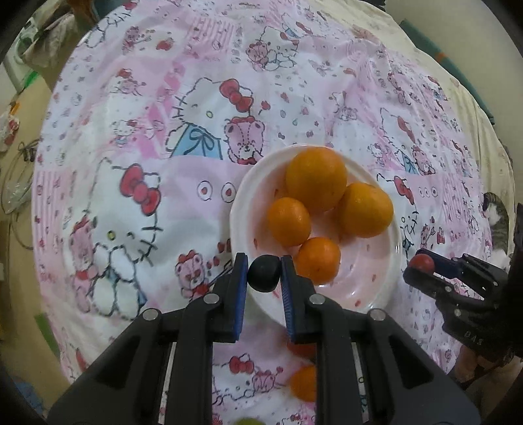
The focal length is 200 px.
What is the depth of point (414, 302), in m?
0.19
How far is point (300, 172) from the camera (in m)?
0.17
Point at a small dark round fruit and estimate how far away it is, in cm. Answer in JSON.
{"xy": [264, 273], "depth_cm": 10.5}
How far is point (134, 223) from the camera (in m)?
0.14
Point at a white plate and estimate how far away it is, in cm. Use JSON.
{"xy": [240, 203], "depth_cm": 16.9}
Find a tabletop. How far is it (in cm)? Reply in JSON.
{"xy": [107, 108], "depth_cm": 15.2}
